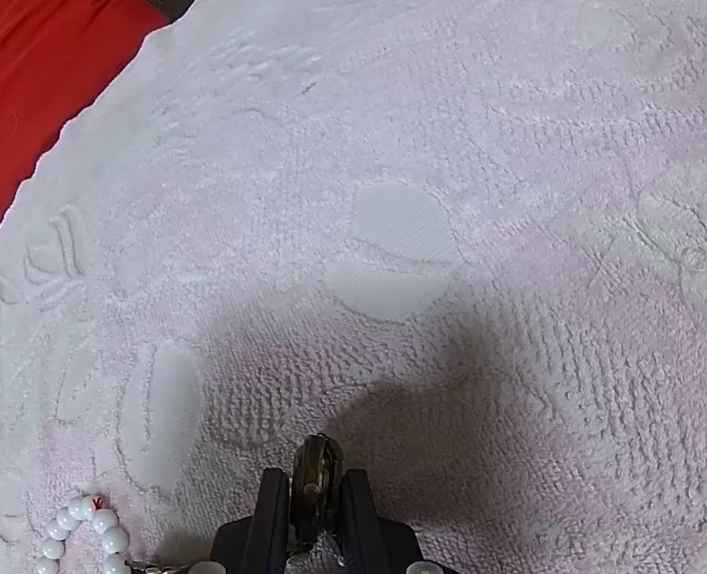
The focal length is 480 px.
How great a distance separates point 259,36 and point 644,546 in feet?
1.020

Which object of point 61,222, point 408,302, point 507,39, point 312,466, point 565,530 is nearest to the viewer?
point 565,530

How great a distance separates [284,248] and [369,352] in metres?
0.053

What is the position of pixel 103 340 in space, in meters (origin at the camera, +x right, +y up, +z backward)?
(-0.111, -0.021, -0.189)

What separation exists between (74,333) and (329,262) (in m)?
0.143

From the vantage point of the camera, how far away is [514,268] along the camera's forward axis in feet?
0.403

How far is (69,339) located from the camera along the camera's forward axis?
20.4 cm

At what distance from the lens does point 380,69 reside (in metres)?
0.190

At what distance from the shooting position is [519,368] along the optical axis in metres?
0.110

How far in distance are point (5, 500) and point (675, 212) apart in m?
0.302

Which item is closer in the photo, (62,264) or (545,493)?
(545,493)

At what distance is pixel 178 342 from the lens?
16.6 centimetres

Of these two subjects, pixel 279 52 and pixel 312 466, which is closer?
pixel 312 466

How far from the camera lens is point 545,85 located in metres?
0.146

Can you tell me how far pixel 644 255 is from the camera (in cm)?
10.7

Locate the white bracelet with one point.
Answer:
(85, 548)

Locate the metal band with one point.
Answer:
(318, 471)

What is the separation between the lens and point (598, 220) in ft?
0.384

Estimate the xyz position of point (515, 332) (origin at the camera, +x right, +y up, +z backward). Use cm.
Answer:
(4.1, -1.1, -11.5)
